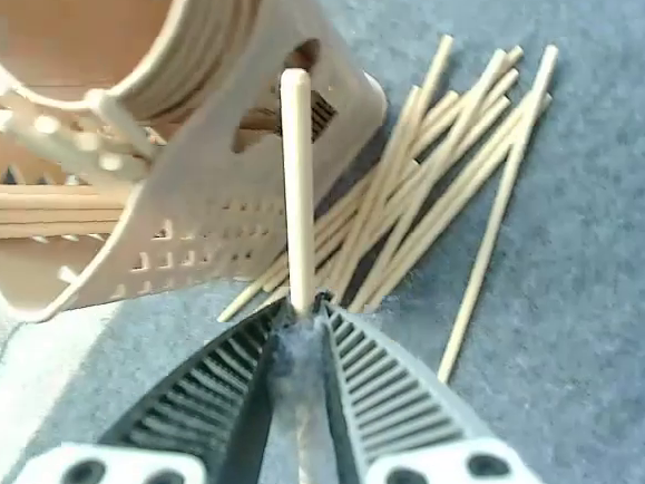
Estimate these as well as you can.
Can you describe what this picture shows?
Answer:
A gripper with dark ribbed fingers holds a thin wooden stick above a blue-grey surface, with a loose pile of similar sticks and a beige perforated plastic holder nearby.
Could you estimate how far the point at [406, 331] is from the camera? No need to be exact.
Answer:
Looks like 28 cm.
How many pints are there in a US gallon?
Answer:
There are eight pints in a US gallon.
Is it the loose chopsticks near [446, 207] or the basket near [212, 233] that's closer to the camera?
Answer:
The nearer one is the basket.
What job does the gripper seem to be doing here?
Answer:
Picking up thin wooden sticks
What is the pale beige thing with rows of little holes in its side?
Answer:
It looks like a perforated plastic basket or holder.
